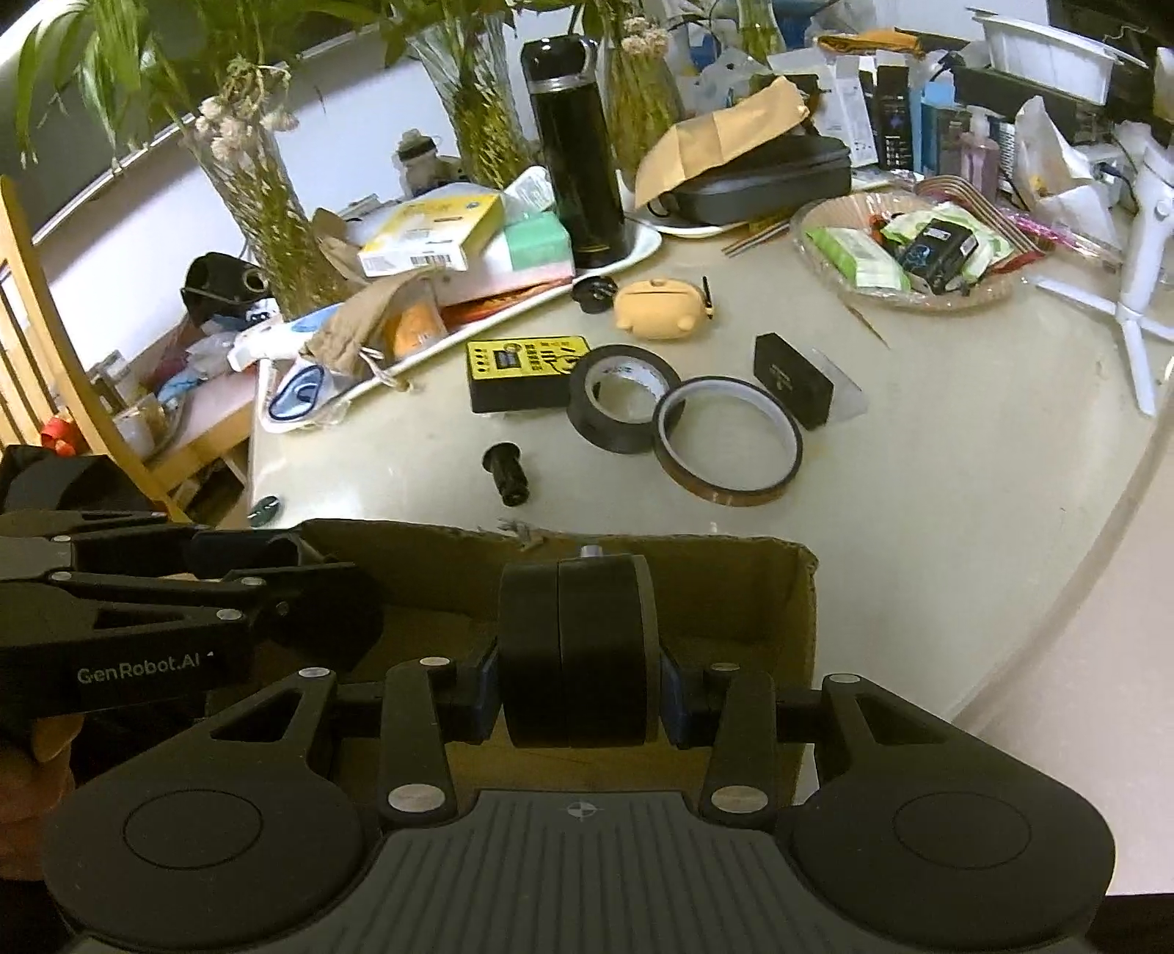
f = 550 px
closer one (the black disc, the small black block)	The black disc
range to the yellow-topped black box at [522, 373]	340 millimetres
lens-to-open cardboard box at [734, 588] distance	199 millimetres
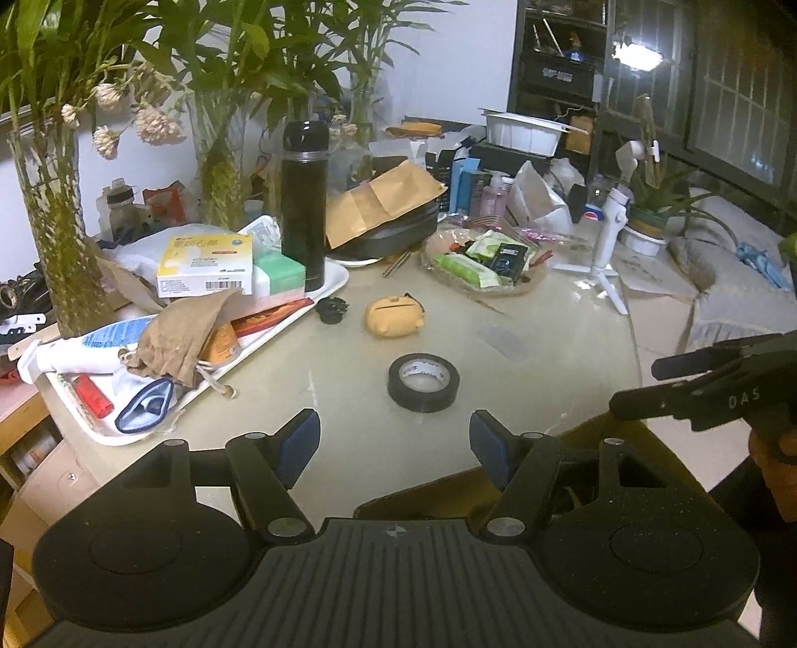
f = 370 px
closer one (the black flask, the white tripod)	The black flask
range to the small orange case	425 millimetres
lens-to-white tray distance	478 millimetres
